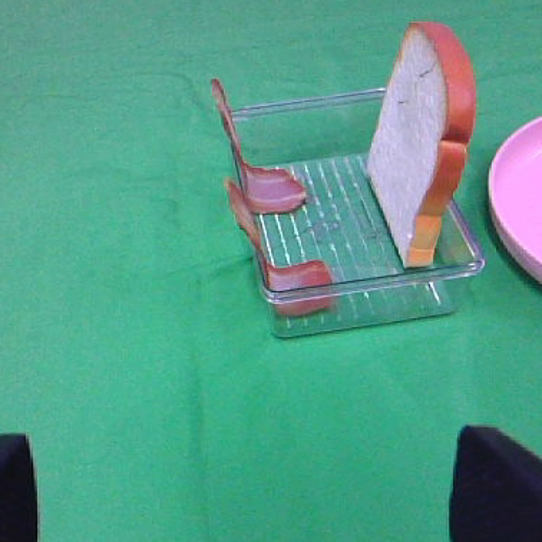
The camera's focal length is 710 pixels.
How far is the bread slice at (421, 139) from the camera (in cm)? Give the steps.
Physical size ≈ 13.3 cm
Endpoints: (394, 242), (451, 30)
Apparent size = √((451 - 394)² + (242 - 30)²) = 220 px
Distance from the camera = focal length × physical size / apparent size = 710 × 13.3 / 220 = 42.9 cm
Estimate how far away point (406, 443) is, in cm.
39.3
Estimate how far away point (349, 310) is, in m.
0.43
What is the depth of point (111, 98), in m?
0.63
